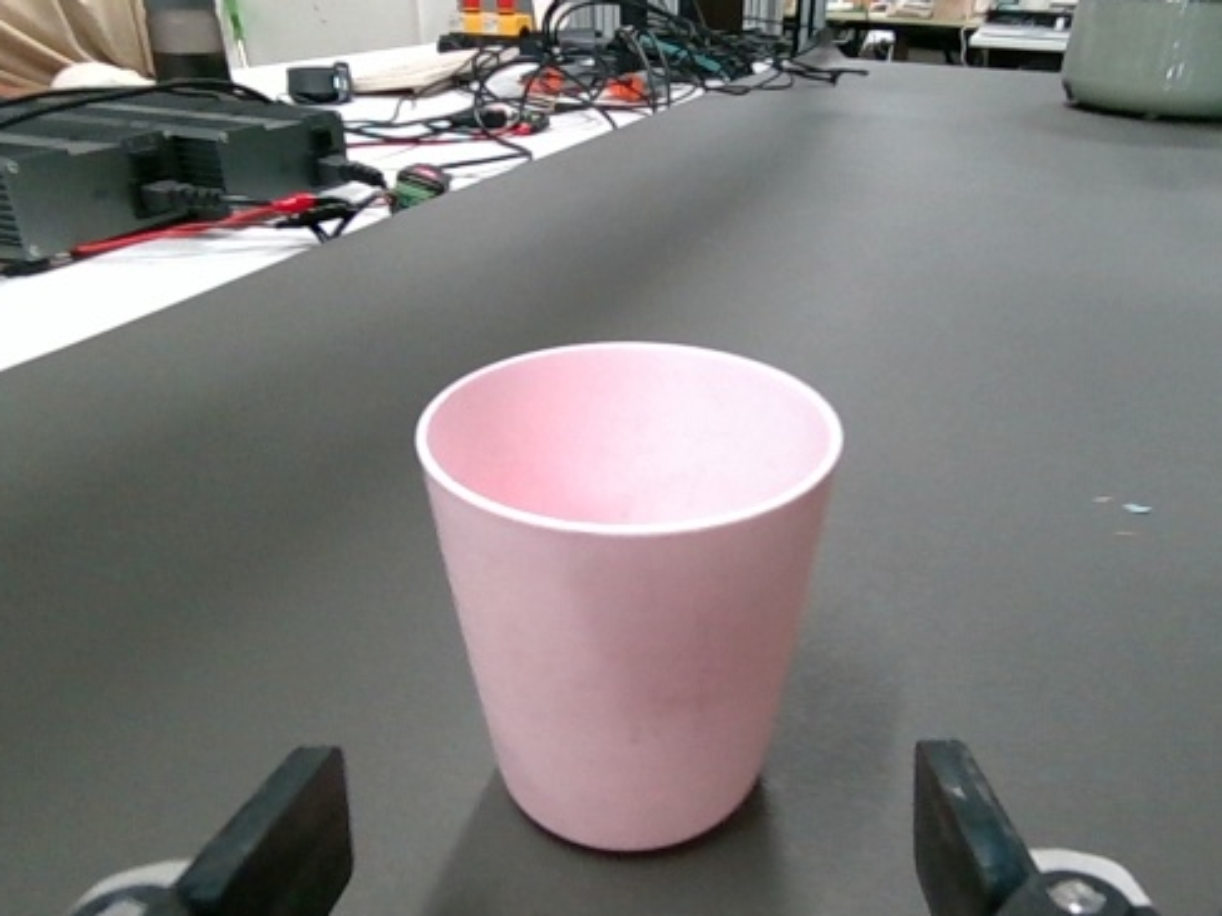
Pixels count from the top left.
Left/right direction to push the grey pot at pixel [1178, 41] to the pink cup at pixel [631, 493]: left.
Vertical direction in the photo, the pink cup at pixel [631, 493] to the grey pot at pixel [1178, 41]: up.
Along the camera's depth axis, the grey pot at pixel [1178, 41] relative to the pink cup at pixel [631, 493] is farther.
